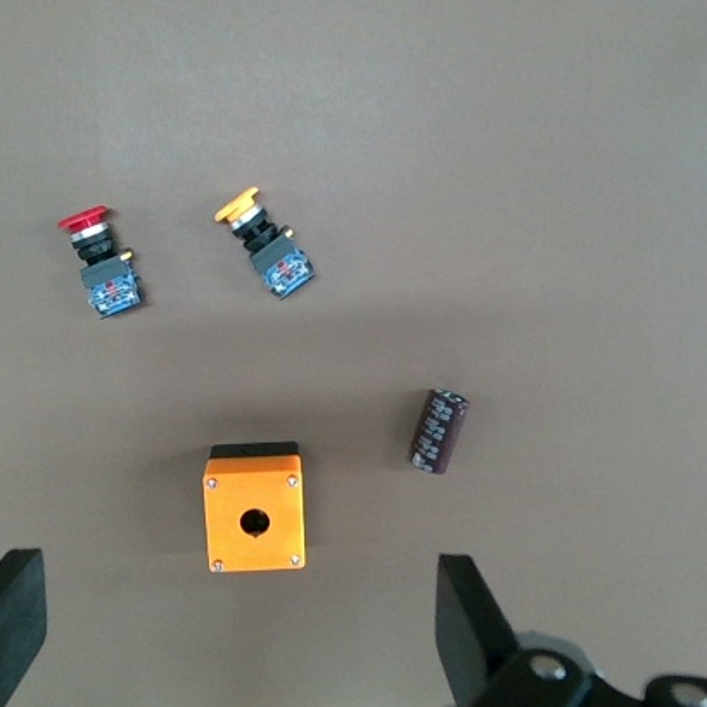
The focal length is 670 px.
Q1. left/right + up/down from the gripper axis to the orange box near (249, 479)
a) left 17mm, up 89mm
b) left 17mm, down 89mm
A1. b) left 17mm, down 89mm

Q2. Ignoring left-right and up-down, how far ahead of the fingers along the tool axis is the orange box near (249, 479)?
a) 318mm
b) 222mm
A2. a) 318mm

